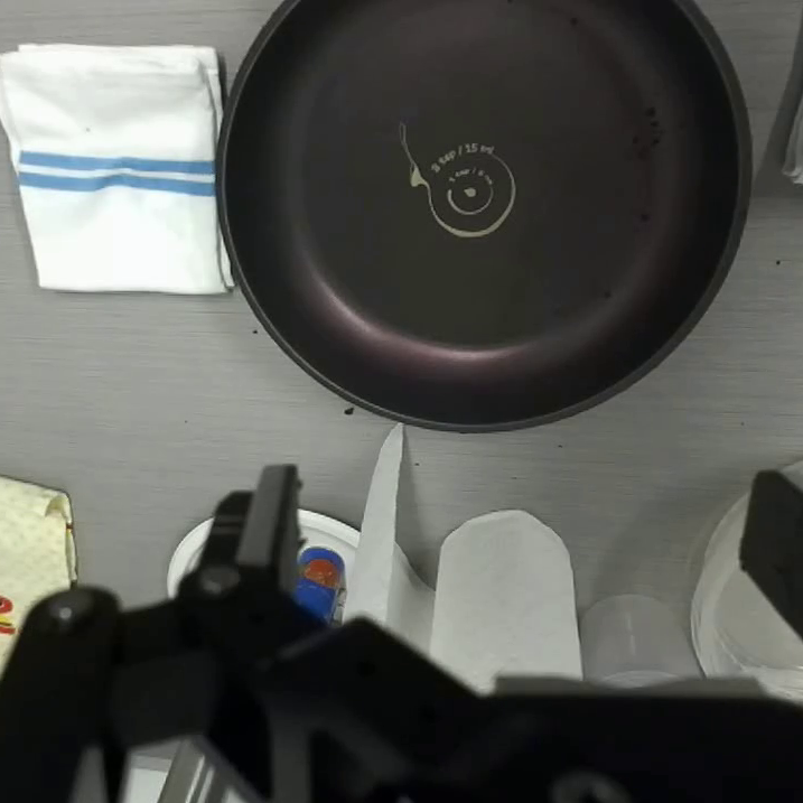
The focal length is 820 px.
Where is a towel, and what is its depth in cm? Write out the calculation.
Pixel: (108, 110)
Edge pixels: (101, 47), (115, 290)
Apparent span = sqrt((115 - 101)^2 + (290 - 47)^2) = 243 px
Real span ≈ 16.2 cm
Distance = focal length * real span / apparent span = 820 * 16.2 / 243 = 54.7 cm
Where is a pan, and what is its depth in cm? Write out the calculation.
Pixel: (485, 149)
Edge pixels: (221, 215), (744, 215)
Apparent span = 744 - 221 = 523 px
Real span ≈ 30.8 cm
Distance = focal length * real span / apparent span = 820 * 30.8 / 523 = 48.3 cm
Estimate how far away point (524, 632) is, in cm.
51.5
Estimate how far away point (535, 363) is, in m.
0.572
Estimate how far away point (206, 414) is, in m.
0.660
